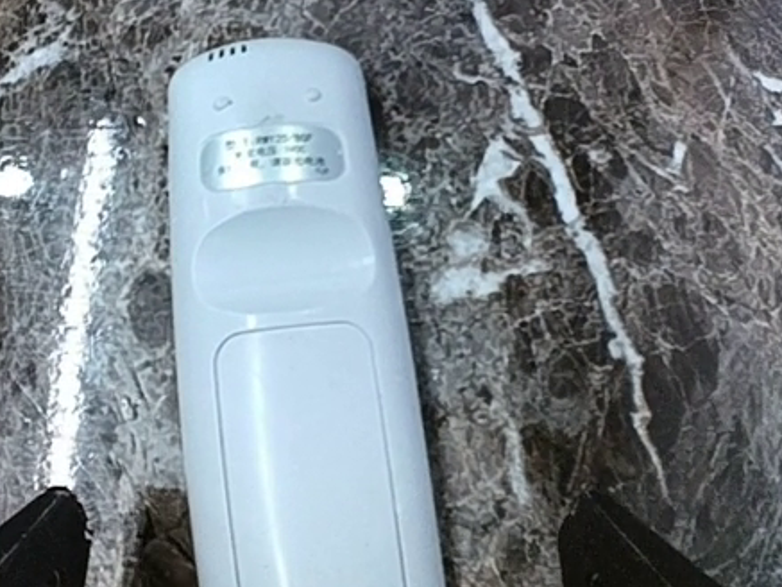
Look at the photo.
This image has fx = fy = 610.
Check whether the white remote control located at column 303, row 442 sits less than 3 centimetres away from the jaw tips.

Yes.

